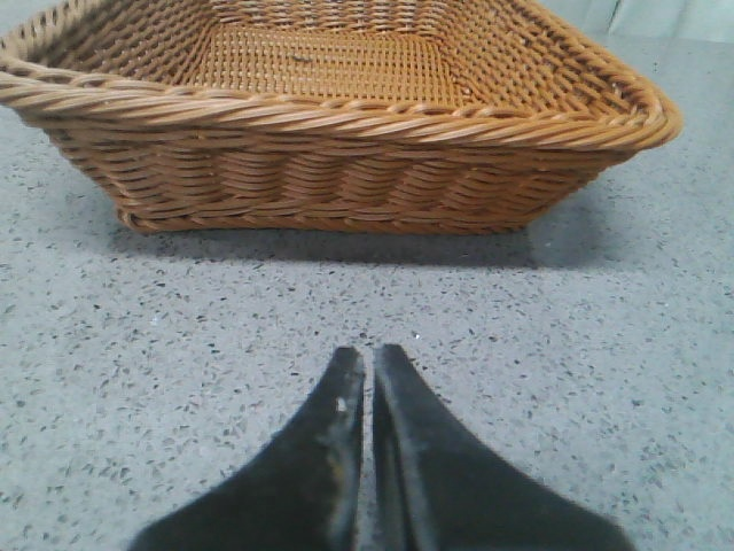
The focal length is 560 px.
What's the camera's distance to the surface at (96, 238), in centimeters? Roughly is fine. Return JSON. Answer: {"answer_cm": 22}
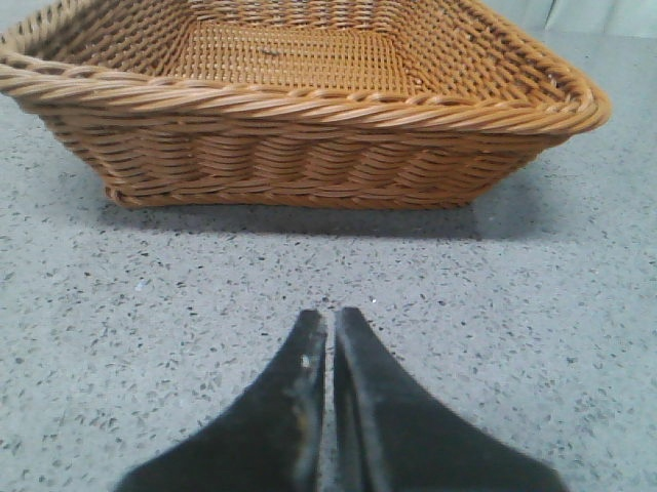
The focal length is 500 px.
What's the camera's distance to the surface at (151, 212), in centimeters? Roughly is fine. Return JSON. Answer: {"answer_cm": 22}
